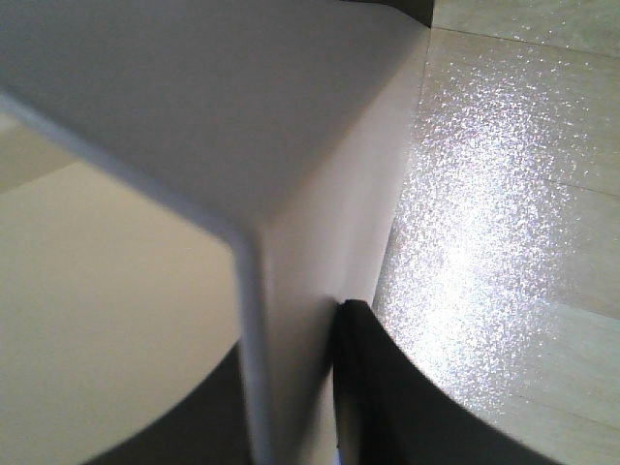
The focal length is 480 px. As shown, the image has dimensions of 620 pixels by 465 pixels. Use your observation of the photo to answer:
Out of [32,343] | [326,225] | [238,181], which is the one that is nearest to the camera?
[238,181]

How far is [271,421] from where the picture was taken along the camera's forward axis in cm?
8.4

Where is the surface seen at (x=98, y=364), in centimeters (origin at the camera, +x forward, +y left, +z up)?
(24.2, 10.5, -7.3)

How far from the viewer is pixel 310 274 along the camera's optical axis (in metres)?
0.07

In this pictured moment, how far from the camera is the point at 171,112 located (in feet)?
0.21

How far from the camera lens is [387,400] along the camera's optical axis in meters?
0.07

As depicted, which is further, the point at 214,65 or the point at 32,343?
the point at 32,343

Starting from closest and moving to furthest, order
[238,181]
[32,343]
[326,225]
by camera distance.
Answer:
1. [238,181]
2. [326,225]
3. [32,343]

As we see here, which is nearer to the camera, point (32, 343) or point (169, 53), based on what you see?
point (169, 53)

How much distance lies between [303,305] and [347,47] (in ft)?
0.19

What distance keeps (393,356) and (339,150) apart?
42mm

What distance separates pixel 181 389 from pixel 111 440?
0.09 m

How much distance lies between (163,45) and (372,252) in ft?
0.33

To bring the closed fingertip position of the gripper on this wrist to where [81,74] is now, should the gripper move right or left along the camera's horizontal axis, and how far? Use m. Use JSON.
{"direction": "left", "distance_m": 0.033}

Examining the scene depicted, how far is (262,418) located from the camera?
7.2 centimetres

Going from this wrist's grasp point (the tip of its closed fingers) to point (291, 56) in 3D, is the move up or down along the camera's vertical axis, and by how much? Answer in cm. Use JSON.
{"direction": "up", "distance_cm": 6.1}

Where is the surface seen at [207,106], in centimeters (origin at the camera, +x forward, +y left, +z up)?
(7.0, 1.5, 1.6)

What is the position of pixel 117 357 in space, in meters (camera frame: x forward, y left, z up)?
(0.249, 0.098, -0.072)

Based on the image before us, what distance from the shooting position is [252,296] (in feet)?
0.19

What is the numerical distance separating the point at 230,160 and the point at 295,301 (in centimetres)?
2.6

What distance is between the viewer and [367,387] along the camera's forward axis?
8.0 cm

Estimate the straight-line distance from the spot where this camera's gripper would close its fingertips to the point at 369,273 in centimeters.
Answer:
5.9

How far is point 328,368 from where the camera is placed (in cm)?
11.1

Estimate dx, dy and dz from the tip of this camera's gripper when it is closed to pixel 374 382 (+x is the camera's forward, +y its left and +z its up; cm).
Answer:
(-4.0, -1.1, 0.2)

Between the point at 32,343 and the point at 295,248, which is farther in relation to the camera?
the point at 32,343

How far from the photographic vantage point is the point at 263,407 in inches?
2.94
